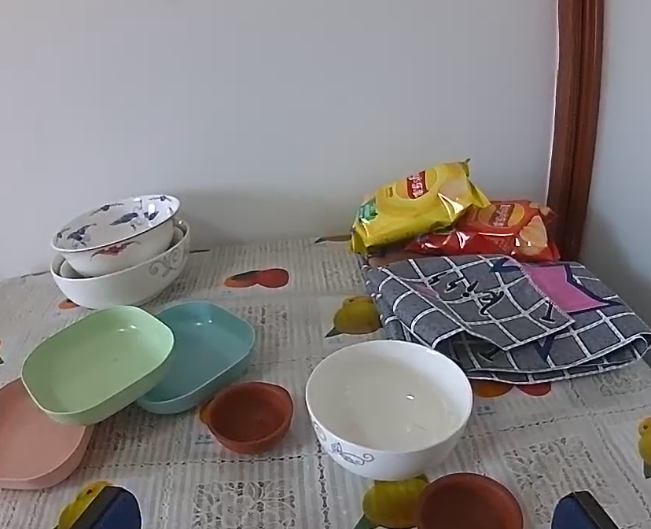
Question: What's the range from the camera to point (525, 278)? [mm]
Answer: 509mm.

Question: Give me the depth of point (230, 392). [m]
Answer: 0.397m.

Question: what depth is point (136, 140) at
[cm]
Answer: 67.5cm.

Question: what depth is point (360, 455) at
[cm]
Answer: 29.9cm.

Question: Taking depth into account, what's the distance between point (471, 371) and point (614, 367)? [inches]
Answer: 6.2in.

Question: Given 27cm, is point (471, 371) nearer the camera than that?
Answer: No.

